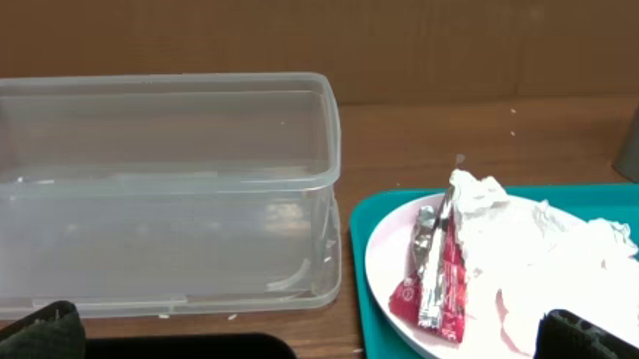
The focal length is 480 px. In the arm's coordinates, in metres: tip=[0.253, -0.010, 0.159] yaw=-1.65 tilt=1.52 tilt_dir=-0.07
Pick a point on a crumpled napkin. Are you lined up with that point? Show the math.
Crumpled napkin: at (544, 247)
Going straight down, the gripper lands: below the image
Gap right in the image ≈ 0.161 m
Gap up in the image ≈ 0.192 m
Image right, in the arm's axes = (cos(yaw), sin(yaw)) = (cos(-1.65), sin(-1.65)) = (-0.079, -0.997)
Image up, in the arm's axes = (-sin(yaw), cos(yaw)) = (0.997, -0.079)
Move = gap right × image right + gap up × image up = 0.161 × (-0.079, -0.997) + 0.192 × (0.997, -0.079) = (0.179, -0.176) m
Target = tip + move = (0.253, -0.010) + (0.179, -0.176) = (0.432, -0.186) m
Distance to move = √(0.179² + (-0.176)²) = 0.251 m
Lined up (within 0.02 m)? 0.251 ≥ 0.02, so no
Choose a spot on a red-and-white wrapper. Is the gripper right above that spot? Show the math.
Red-and-white wrapper: at (434, 279)
Going straight down, the gripper lands: below the image
Gap right in the image ≈ 0.076 m
Gap up in the image ≈ 0.155 m
Image right, in the arm's axes = (cos(yaw), sin(yaw)) = (cos(-1.65), sin(-1.65)) = (-0.079, -0.997)
Image up, in the arm's axes = (-sin(yaw), cos(yaw)) = (0.997, -0.079)
Move = gap right × image right + gap up × image up = 0.076 × (-0.079, -0.997) + 0.155 × (0.997, -0.079) = (0.149, -0.088) m
Target = tip + move = (0.253, -0.010) + (0.149, -0.088) = (0.402, -0.098) m
Distance to move = √(0.149² + (-0.088)²) = 0.173 m
Lined up (within 0.02 m)? 0.173 ≥ 0.02, so no
